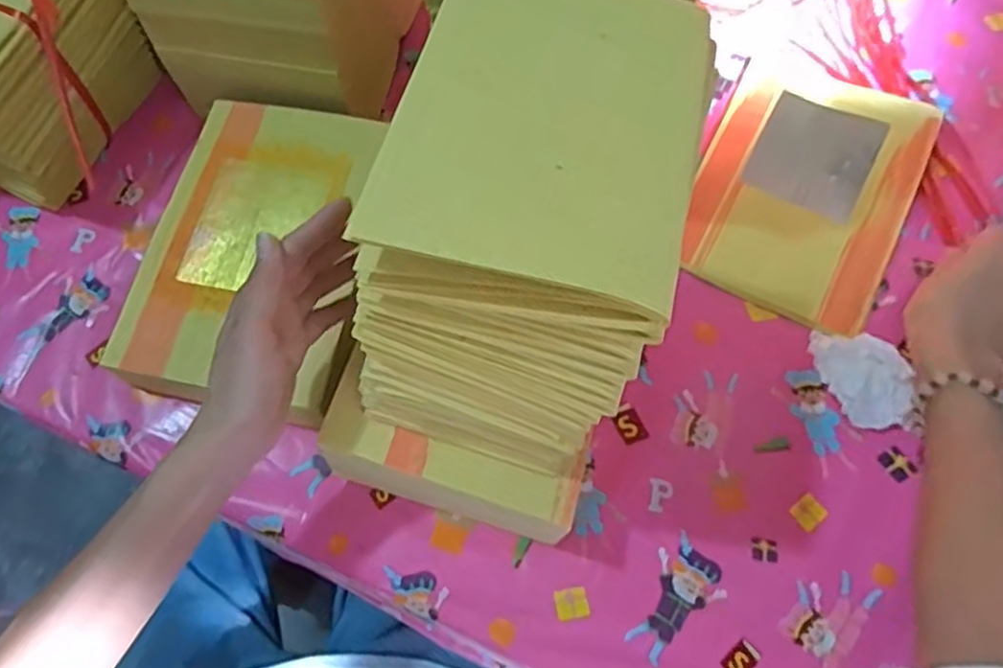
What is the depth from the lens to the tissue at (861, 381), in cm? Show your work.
Opposite edges: (814, 368), (911, 368)
True size across the view ≈ 7.0 cm
Size in the image = 911 − 814 = 97 px
Focal length ≈ 700 px
Depth = focal length × true size ÷ size in the image = 700 × 7.0 ÷ 97 = 50.5 cm
